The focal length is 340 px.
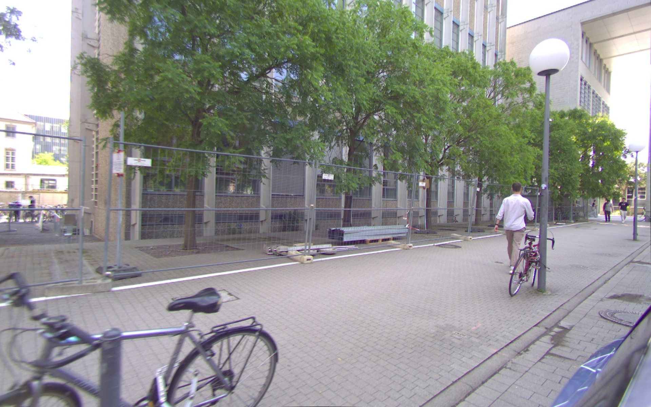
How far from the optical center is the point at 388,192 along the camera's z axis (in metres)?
22.5

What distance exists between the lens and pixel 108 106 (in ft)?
20.6

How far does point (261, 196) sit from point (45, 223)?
17977mm

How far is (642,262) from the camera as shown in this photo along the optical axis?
8.40m

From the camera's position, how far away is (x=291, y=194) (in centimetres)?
1694

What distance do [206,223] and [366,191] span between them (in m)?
10.7

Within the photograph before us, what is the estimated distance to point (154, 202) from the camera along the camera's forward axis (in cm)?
1272

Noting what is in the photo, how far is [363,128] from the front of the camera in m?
9.19

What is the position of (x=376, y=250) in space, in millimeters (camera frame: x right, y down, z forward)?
(1390, 1233, 8433)

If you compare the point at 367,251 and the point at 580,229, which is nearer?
the point at 367,251

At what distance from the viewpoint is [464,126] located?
47.7ft

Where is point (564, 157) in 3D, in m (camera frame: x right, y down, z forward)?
(14.44, -2.42, 19.95)

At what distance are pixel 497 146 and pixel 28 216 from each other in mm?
27556

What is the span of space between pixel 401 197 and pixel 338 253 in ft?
52.0

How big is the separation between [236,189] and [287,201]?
2.75 m

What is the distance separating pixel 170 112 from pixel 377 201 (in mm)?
15509

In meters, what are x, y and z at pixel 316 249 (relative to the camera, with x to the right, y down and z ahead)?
(-0.12, 1.13, 7.95)

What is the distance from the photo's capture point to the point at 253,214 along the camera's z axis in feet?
50.9

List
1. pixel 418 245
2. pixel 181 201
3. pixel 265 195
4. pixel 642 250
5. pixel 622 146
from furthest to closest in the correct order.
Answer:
pixel 622 146 → pixel 265 195 → pixel 181 201 → pixel 642 250 → pixel 418 245

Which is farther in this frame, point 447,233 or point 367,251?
point 447,233

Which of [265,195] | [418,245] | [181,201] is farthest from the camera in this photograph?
[265,195]

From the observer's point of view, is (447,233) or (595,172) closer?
(447,233)

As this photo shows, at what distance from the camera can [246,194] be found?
1538 cm
